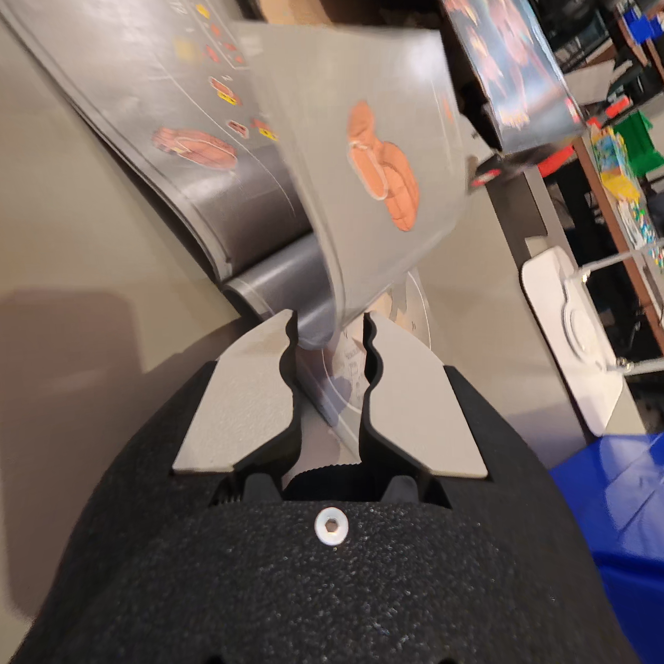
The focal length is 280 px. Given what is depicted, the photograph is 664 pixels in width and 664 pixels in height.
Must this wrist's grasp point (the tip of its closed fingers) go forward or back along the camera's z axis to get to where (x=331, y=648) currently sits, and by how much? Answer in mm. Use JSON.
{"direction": "back", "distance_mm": 107}

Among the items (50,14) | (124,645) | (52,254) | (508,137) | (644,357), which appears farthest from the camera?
(644,357)

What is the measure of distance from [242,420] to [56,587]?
0.040 metres

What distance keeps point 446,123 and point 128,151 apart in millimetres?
153

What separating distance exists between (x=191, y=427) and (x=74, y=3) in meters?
0.239

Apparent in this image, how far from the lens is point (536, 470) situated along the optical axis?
0.210 ft

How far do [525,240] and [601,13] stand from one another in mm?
3989

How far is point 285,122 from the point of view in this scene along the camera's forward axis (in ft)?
0.266

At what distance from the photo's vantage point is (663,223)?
1.486 m

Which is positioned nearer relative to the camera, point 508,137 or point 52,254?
point 52,254

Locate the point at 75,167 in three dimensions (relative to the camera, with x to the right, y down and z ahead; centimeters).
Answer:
(-12.4, -7.9, 13.4)

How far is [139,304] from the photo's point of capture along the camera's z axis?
13.5 centimetres

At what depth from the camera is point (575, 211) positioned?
1.378 m

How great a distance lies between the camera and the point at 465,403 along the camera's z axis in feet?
0.265

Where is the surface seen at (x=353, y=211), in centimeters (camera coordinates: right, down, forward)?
(0.8, -4.3, 9.9)

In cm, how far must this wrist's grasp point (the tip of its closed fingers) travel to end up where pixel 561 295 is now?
38.3

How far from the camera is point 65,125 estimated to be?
0.136m

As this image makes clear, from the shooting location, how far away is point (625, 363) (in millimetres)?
365

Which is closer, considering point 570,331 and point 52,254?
point 52,254

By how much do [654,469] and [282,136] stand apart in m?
0.355

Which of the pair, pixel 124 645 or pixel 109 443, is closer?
pixel 124 645

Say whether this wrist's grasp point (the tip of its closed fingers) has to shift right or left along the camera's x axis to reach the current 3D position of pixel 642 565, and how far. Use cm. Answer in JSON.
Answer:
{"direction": "right", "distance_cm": 14.9}

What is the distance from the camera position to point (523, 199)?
390 millimetres

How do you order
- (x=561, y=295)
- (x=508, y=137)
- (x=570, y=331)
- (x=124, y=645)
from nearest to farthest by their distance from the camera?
(x=124, y=645) → (x=508, y=137) → (x=570, y=331) → (x=561, y=295)

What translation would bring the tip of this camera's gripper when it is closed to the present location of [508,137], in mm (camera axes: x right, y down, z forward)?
(137, -142, 72)

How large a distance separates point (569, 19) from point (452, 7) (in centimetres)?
395.9

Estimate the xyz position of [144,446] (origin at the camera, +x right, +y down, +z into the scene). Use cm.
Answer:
(-4.4, 2.7, 6.6)
